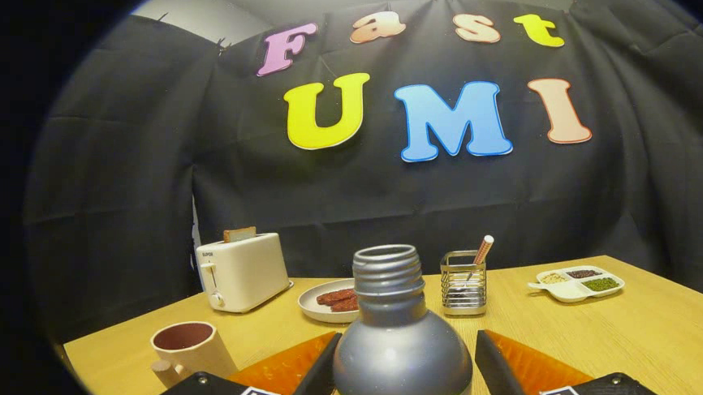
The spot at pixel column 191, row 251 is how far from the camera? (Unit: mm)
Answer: About 986 mm
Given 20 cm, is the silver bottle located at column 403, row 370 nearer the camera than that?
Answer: Yes
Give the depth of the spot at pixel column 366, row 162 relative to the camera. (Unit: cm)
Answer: About 78.0 cm
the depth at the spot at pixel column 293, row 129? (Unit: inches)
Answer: About 34.5 in
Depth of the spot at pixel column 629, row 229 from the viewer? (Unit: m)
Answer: About 0.462 m
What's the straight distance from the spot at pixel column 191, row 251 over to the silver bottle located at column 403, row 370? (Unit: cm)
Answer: About 117.2 cm
